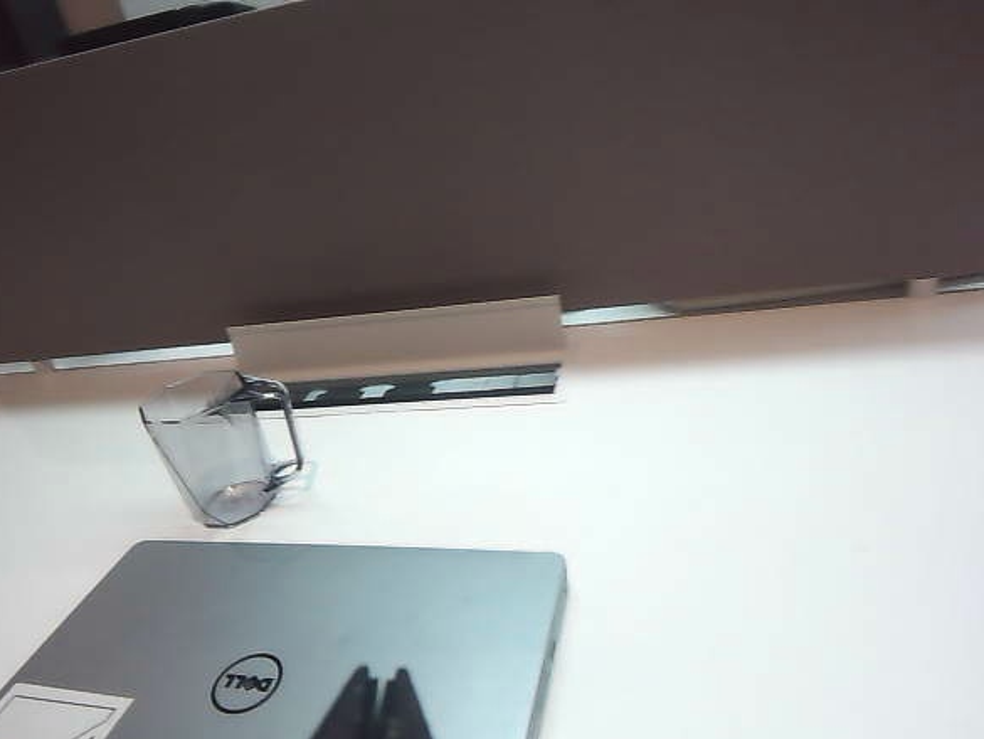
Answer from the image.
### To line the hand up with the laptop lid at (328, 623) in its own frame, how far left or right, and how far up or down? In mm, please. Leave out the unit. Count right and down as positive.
[-71, 266]

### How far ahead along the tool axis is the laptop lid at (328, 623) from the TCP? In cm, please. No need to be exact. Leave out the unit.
25

